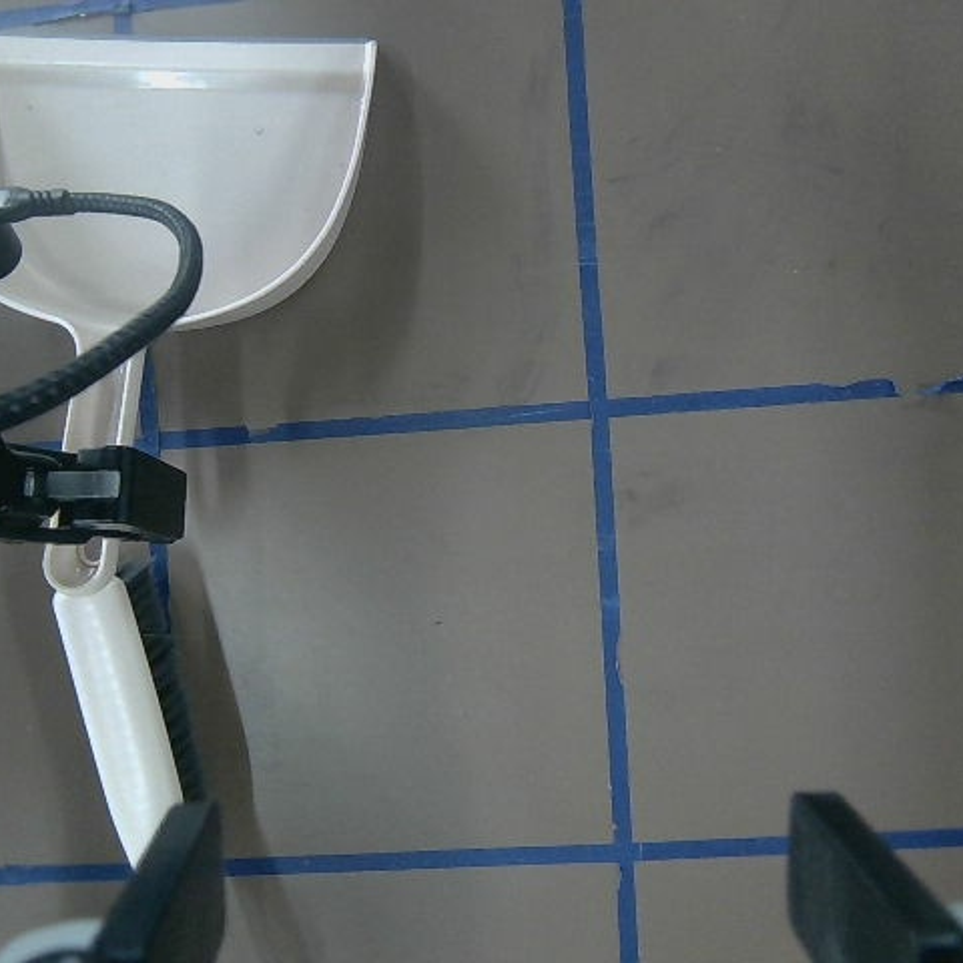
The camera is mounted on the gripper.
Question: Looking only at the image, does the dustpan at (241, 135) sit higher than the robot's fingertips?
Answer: Yes.

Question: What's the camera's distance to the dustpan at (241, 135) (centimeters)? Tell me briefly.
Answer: The dustpan at (241, 135) is at a depth of 49.8 cm.

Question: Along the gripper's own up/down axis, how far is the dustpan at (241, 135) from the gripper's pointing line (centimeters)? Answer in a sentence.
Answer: The TCP, moving up or down in the tool frame to center on the dustpan at (241, 135), needs to go 21.2 cm up.

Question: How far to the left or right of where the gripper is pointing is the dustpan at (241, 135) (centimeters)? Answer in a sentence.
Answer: The sideways correction needed to align the end effector with the dustpan at (241, 135) is 11.5 cm to the left.

